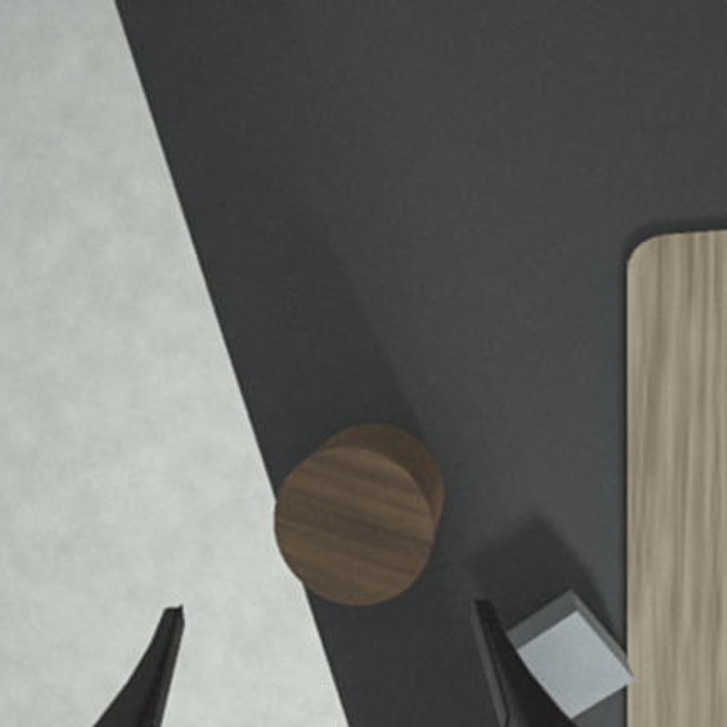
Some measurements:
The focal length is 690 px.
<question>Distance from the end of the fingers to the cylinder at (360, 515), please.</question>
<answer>about 60 millimeters</answer>
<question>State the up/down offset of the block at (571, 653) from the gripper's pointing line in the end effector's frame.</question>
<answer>down 66 millimeters</answer>
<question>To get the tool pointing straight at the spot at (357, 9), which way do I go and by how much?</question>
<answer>right 12 millimeters, up 125 millimeters</answer>
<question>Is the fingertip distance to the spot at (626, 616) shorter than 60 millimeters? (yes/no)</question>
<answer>no</answer>
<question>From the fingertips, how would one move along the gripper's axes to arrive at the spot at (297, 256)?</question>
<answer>left 9 millimeters, up 46 millimeters, forward 129 millimeters</answer>
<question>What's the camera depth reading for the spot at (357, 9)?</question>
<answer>about 231 millimeters</answer>
